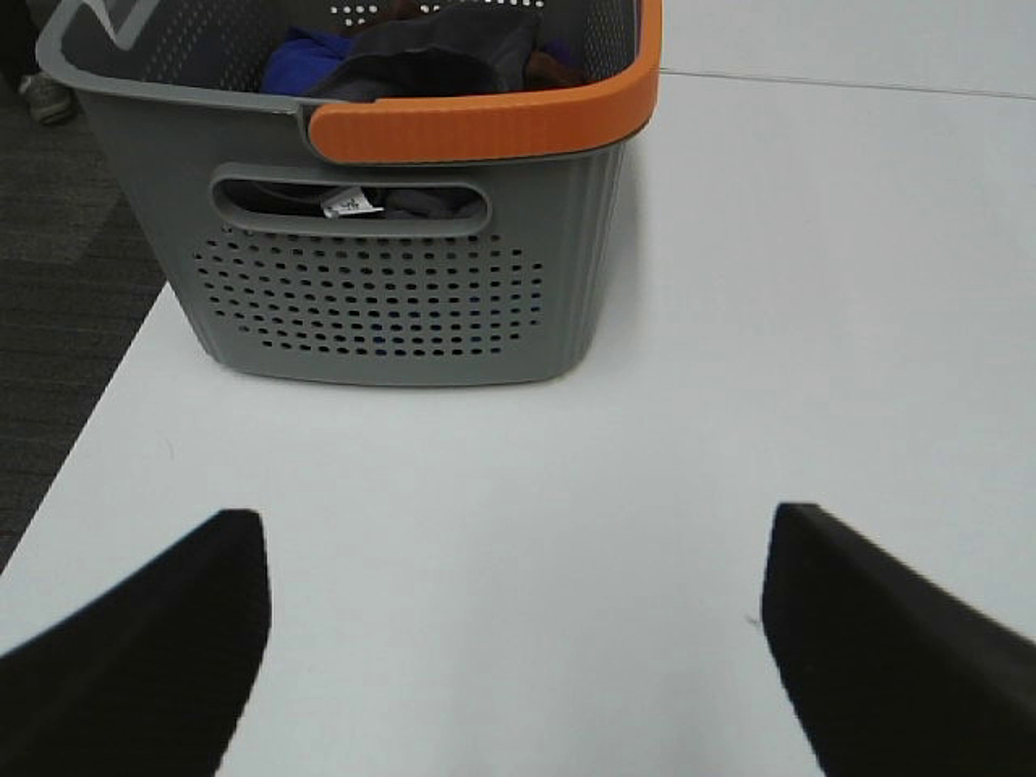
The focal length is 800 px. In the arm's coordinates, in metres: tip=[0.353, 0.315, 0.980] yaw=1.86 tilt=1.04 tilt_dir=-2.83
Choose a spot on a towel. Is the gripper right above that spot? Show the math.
Towel: at (434, 55)
Going straight down, the gripper lands: below the picture
Gap right in the picture ≈ -0.049 m
Gap up in the picture ≈ 0.384 m
Picture right, in the arm's axes = (cos(yaw), sin(yaw)) = (cos(1.86), sin(1.86)) = (-0.285, 0.958)
Picture up, in the arm's axes = (-sin(yaw), cos(yaw)) = (-0.958, -0.285)
Move = gap right * picture right + gap up * picture up = -0.049 * (-0.285, 0.958) + 0.384 * (-0.958, -0.285) = (-0.354, -0.156) m
New position = tip + move = (0.353, 0.315) + (-0.354, -0.156) = (-0.001, 0.159) m
Distance to move = sqrt((-0.354)^2 + (-0.156)^2) = 0.387 m
Lined up (within 0.02 m)? 0.387 >= 0.02, so no
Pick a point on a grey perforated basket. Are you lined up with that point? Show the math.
Grey perforated basket: at (405, 306)
Going straight down, the gripper lands: below the picture
Gap right in the picture ≈ -0.056 m
Gap up in the picture ≈ 0.219 m
Picture right, in the arm's axes = (cos(yaw), sin(yaw)) = (cos(1.86), sin(1.86)) = (-0.285, 0.958)
Picture up, in the arm's axes = (-sin(yaw), cos(yaw)) = (-0.958, -0.285)
Move = gap right * picture right + gap up * picture up = -0.056 * (-0.285, 0.958) + 0.219 * (-0.958, -0.285) = (-0.194, -0.116) m
New position = tip + move = (0.353, 0.315) + (-0.194, -0.116) = (0.159, 0.199) m
Distance to move = sqrt((-0.194)^2 + (-0.116)^2) = 0.226 m
Lined up (within 0.02 m)? 0.226 >= 0.02, so no
